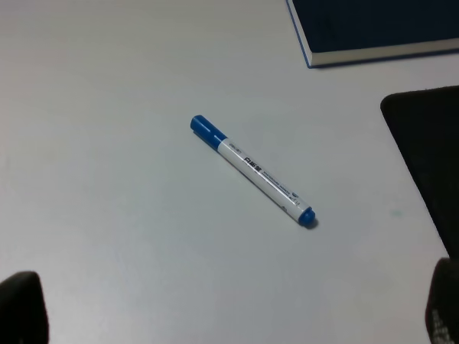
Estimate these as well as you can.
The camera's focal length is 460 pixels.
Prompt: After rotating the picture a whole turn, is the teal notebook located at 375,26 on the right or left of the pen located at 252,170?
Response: right

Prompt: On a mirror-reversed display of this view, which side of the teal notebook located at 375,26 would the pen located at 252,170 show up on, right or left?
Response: right

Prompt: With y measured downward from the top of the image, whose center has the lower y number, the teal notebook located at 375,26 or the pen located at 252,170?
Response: the teal notebook

